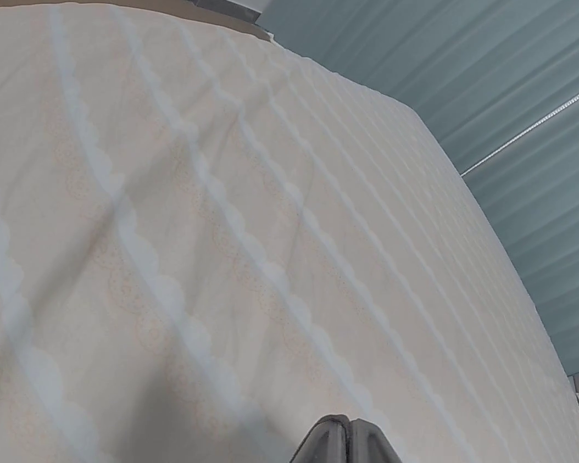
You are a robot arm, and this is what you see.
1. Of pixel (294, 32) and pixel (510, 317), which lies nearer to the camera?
The closer one is pixel (510, 317).
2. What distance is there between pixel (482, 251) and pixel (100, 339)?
I get 79.7 centimetres.
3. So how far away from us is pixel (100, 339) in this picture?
Depth: 12.8 centimetres.
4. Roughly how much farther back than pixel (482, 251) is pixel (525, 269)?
Depth difference is 45.2 centimetres.
